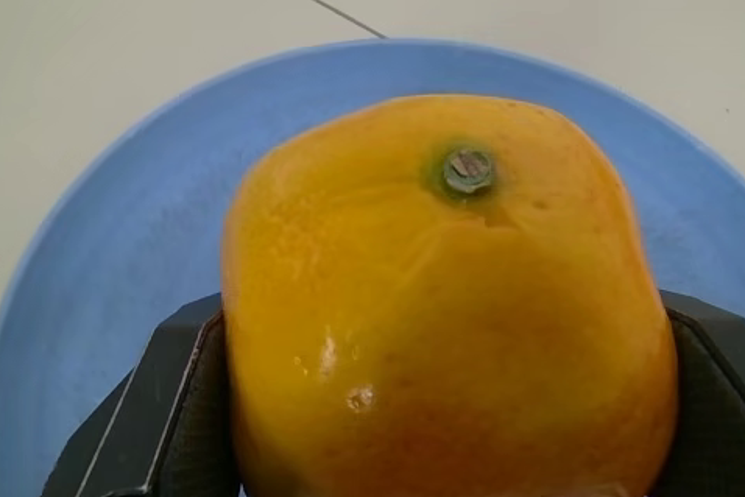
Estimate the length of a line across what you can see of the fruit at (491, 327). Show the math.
Physical size ~ 5.2 cm
Endpoints: (230, 347), (664, 314)
Apparent size = sqrt((664 - 230)**2 + (347 - 314)**2) = 435 px
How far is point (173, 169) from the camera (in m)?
0.173
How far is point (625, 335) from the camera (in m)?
0.069
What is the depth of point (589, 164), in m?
0.078
